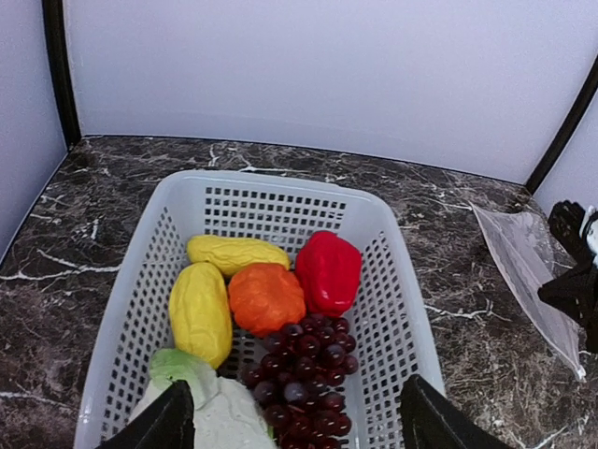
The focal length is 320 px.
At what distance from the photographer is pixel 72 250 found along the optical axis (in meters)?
0.362

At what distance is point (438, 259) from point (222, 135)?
46.5cm

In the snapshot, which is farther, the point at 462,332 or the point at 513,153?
the point at 513,153

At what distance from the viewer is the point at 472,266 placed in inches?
18.51

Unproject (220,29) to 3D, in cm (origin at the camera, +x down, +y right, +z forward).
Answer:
(-33.7, -12.0, 47.3)

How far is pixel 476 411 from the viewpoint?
0.972 ft

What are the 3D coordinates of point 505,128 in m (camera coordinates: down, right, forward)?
(-0.237, 0.526, 0.639)

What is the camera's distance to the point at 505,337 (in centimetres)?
37.8

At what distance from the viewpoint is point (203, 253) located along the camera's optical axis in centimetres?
34.5

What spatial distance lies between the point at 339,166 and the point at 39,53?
61.3 cm

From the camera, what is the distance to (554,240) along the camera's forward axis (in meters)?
0.579

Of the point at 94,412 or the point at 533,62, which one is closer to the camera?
the point at 94,412

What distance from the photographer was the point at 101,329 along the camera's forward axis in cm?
20.2

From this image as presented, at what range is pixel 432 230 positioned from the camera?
1.691 ft

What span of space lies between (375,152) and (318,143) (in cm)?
13.0

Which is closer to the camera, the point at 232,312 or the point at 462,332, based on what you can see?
the point at 232,312

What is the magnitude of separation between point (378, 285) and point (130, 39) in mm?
566

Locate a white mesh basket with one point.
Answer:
(280, 182)
